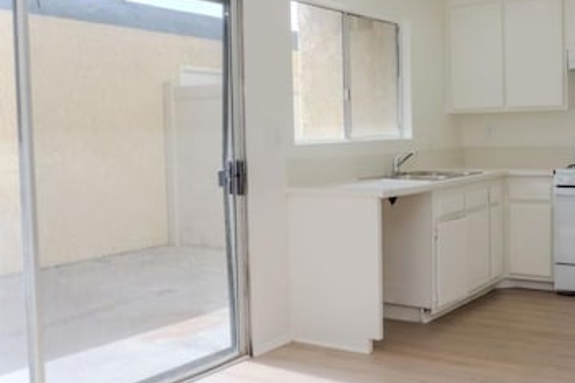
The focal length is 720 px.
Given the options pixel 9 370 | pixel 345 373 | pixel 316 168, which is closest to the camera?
pixel 9 370

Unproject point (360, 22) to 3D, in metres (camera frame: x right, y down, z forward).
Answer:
(0.52, -1.19, 5.03)

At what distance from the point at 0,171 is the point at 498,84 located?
13.0ft

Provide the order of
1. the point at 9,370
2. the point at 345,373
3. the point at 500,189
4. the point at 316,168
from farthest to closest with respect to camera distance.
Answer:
the point at 500,189, the point at 316,168, the point at 345,373, the point at 9,370

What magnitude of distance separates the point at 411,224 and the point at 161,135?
1.70 m

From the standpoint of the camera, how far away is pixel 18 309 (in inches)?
120

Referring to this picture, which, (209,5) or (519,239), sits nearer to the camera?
(209,5)

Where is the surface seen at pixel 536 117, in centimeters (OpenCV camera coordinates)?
(207, -62, 579)

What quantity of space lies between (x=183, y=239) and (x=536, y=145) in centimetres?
336

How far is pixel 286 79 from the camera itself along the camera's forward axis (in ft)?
13.8

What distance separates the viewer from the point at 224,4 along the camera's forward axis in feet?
12.8

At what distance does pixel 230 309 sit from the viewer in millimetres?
4020

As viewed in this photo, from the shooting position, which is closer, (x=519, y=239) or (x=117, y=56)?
(x=117, y=56)

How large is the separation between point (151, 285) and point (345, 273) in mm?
1072

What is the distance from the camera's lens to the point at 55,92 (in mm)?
3129

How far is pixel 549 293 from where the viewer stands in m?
5.23

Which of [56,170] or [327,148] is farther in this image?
[327,148]

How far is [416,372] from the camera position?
3.65m

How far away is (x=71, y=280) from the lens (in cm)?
324

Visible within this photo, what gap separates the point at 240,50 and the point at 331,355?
5.72 ft

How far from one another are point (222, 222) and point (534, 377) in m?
1.81

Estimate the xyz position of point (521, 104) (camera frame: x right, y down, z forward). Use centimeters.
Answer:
(186, -69, 554)

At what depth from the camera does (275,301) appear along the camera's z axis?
4.21 meters
